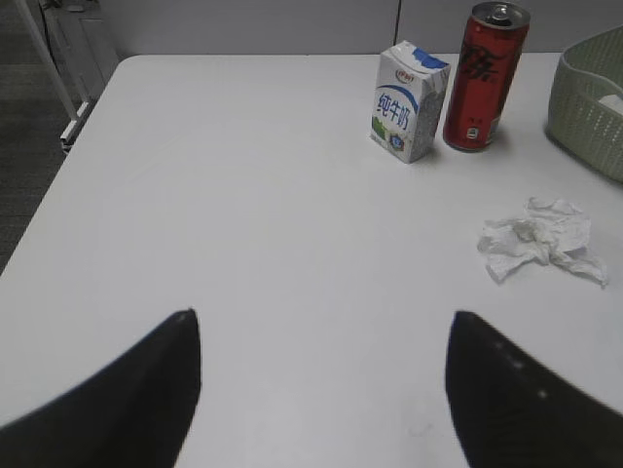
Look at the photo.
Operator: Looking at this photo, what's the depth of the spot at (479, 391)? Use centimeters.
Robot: roughly 9.9 cm
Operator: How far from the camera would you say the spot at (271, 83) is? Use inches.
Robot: roughly 24.8 in
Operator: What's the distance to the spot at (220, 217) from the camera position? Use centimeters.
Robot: roughly 46.5 cm
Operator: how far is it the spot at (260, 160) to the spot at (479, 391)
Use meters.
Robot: roughly 0.447 m
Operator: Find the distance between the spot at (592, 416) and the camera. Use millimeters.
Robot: roughly 74 mm
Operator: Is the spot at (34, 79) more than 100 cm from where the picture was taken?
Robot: yes
